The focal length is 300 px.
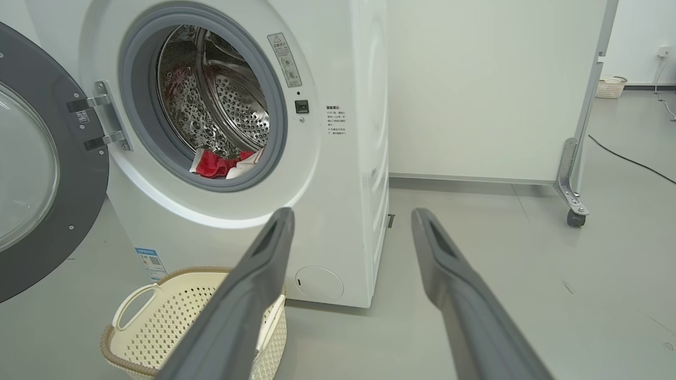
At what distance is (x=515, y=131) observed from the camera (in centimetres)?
97.0

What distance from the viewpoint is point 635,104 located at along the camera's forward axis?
6.705 feet

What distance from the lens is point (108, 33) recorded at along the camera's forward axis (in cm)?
52.6

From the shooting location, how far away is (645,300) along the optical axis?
2.098ft

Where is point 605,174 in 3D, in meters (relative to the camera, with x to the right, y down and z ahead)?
(1.072, -0.062, 1.197)

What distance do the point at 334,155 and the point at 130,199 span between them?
1.560 ft

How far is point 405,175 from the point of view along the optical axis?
1.132m

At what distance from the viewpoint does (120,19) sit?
0.510 meters

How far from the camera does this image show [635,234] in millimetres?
851

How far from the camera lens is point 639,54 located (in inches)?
88.61

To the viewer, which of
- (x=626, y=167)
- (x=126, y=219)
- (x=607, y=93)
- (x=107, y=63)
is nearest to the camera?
(x=107, y=63)

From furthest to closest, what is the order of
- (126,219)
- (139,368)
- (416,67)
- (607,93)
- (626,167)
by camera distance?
(607,93) → (626,167) → (416,67) → (126,219) → (139,368)

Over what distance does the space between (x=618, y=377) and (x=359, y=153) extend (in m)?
0.609

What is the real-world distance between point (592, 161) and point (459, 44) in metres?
0.912

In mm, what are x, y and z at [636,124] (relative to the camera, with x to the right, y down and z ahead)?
(1684, -372, 1685)

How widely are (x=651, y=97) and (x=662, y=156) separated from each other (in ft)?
4.400

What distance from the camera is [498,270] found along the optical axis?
77.1 centimetres

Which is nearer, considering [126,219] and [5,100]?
[5,100]

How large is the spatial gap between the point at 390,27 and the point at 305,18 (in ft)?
1.926

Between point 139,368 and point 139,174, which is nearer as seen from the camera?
point 139,368

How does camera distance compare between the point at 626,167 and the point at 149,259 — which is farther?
the point at 626,167

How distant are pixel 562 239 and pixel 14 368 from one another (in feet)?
4.563

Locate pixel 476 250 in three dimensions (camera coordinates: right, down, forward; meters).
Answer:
(0.393, 0.171, 0.852)
